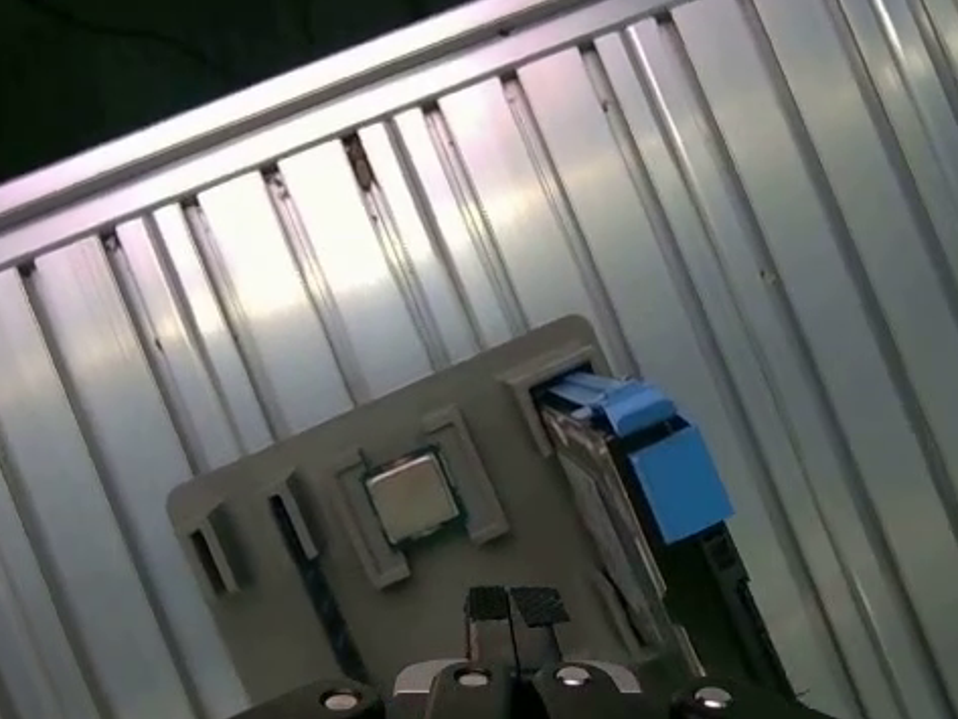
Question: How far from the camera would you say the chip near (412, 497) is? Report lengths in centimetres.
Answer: 34.7 cm

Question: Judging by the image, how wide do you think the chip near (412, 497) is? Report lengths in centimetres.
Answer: 3.2 cm

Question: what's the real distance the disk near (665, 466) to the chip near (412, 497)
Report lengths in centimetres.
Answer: 15.9 cm

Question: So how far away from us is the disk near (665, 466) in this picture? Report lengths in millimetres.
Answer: 213 mm

